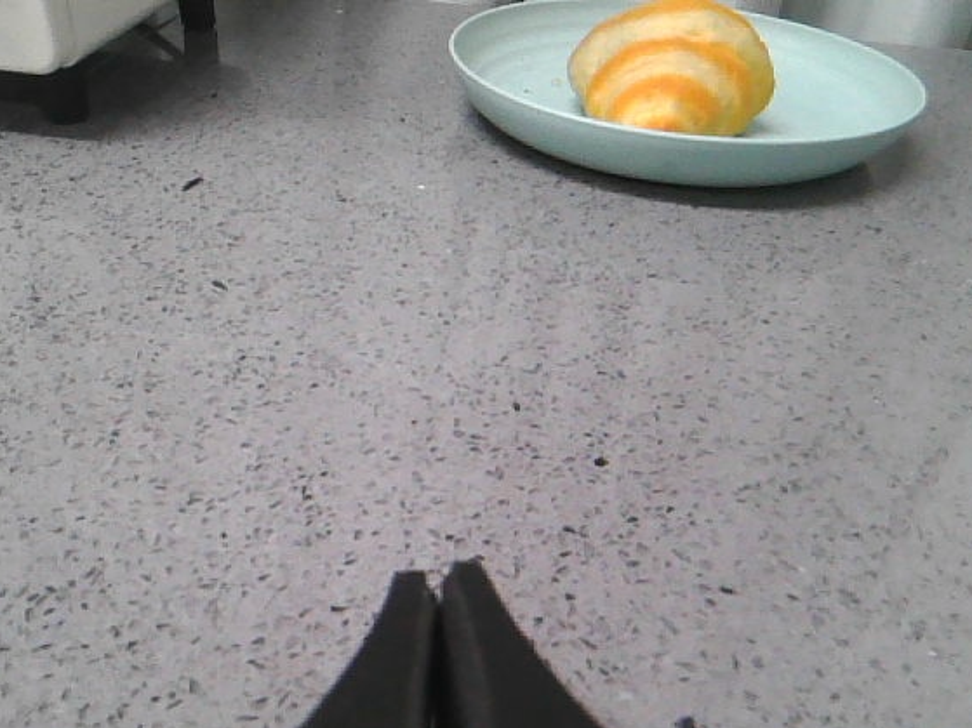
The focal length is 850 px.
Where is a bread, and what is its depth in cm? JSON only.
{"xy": [673, 65], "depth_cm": 33.0}
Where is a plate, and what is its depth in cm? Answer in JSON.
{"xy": [844, 103], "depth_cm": 39.1}
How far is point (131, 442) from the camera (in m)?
0.202
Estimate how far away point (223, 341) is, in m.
0.236
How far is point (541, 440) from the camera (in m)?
0.210
